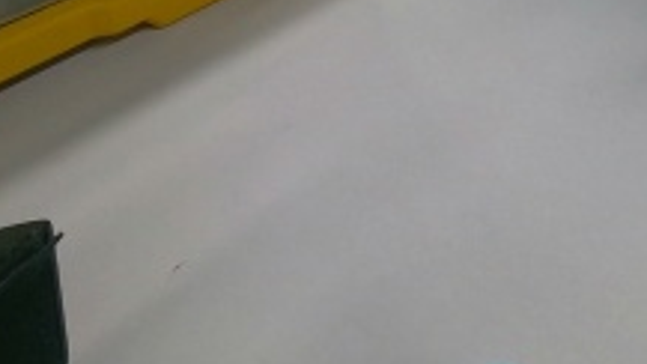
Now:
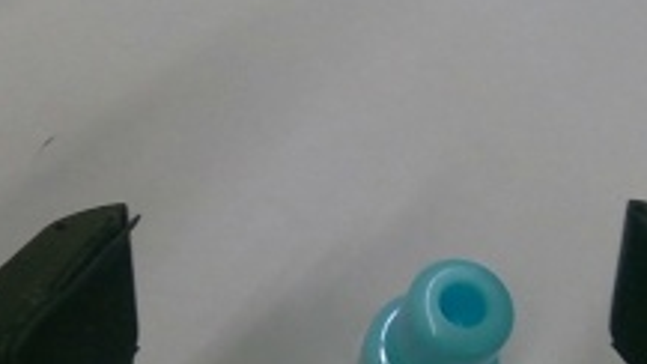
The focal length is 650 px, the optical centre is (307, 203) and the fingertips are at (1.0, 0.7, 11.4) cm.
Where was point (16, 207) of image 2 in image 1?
[148, 325]
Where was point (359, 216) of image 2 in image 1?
[421, 330]
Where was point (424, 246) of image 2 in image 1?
[472, 355]
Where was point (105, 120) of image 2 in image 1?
[220, 253]
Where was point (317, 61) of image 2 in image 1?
[383, 206]
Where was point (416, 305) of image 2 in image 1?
out of view
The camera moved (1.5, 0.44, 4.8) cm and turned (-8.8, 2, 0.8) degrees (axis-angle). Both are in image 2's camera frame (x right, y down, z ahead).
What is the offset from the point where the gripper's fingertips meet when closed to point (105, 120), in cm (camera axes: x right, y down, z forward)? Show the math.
Same point in image 1: (220, 253)
Lens distortion: small
Without the rotation = (220, 253) rotated by (8.8, -2, -0.8) degrees = (197, 154)
Shift in x = 197 − 105 = 92 px
Pixels from centre = 197 − 307 = -110 px
Depth = (focal length × move right − pixels from centre × move ahead) / shift = (650 × 1.5 − (-110) × 4.8) / 92 = (975 − (-528)) / 92 = 1503 / 92 = 16.3 cm
Right of the camera = (x − centre x) × depth / focal length = (105 − 307) × 16.3 / 650 = -5.1 cm
Down from the camera = (y − centre y) × depth / focal length = (120 − 203) × 16.3 / 650 = -2.1 cm
From the fingertips = (right, down, depth) − fingertips = (-5.1, -2.1, 16.3) − (1.0, 0.7, 11.4) = (-6.1, -2.8, 4.9) cm
Between the fingers? no
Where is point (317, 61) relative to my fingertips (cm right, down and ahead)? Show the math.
Same point in image 1: (383, 206)
Lens distortion: small
Without the rotation = (383, 206) rotated by (8.8, -2, -0.8) degrees = (360, 105)
Shift in y = 105 − 61 = 44 px
Pixels from centre = 105 − 203 = -98 px
Depth = (focal length × move down − pixels from centre × move ahead) / shift = (650 × 0.44 − (-98) × 4.8) / 44 = (286 − (-470.4)) / 44 = 756.4 / 44 = 17.2 cm
Right of the camera = (x − centre x) × depth / focal length = (317 − 307) × 17.2 / 650 = 0.3 cm
Down from the camera = (y − centre y) × depth / focal length = (61 − 203) × 17.2 / 650 = -3.8 cm
From the fingertips = (right, down, depth) − fingertips = (0.3, -3.8, 17.2) − (1.0, 0.7, 11.4) = (-0.7, -4.5, 5.8) cm
Between the fingers? no
